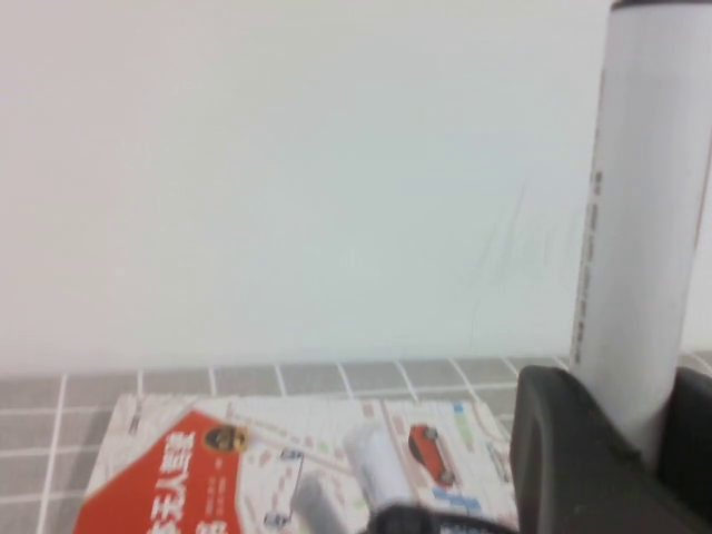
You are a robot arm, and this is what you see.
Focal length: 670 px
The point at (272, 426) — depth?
It's roughly 41.9 centimeters from the lens.
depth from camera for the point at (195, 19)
It's 40.0 centimeters away.
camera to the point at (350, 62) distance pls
It's 43.6 centimeters away.
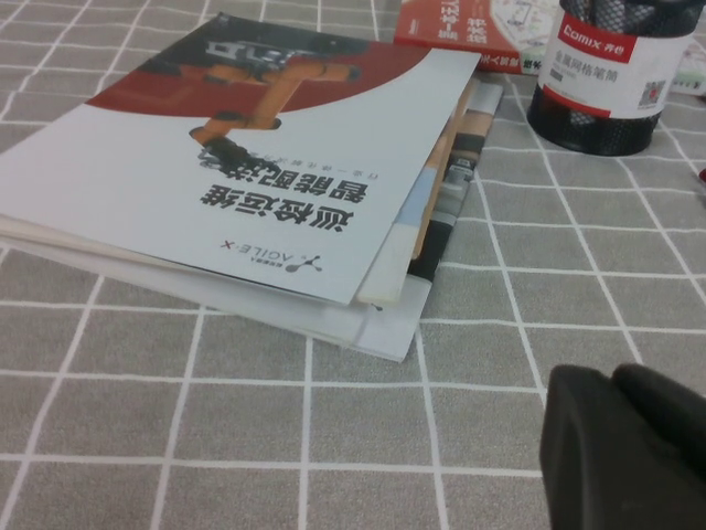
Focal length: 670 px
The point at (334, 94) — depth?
It's roughly 44.0 centimeters from the lens.
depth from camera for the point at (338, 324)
It's 29.3 centimeters away.
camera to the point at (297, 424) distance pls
It's 25.9 centimeters away.
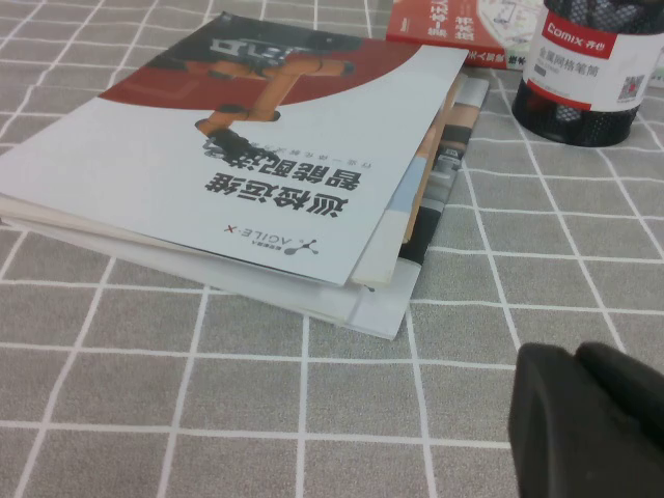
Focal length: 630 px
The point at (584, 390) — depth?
It's roughly 8.8 centimeters from the lens.
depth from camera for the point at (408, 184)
It's 35.0 centimeters away.
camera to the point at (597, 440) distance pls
It's 7.0 centimeters away.
